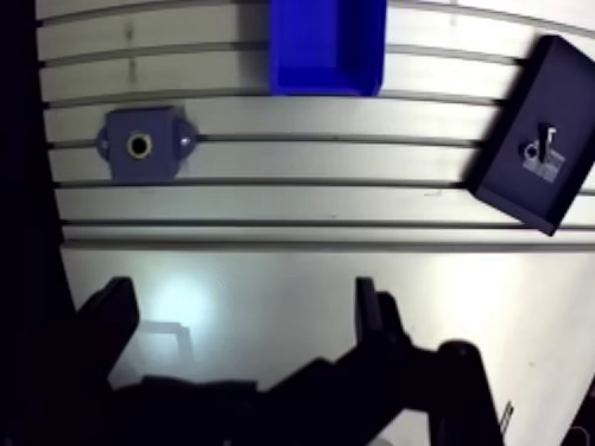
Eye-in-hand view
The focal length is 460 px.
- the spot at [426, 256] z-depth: 52.5 cm
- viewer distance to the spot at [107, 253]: 52.5 cm
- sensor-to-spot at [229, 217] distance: 52.1 cm
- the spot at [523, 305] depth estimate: 55.1 cm
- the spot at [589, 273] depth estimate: 53.0 cm
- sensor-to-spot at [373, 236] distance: 52.9 cm
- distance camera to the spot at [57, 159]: 49.6 cm
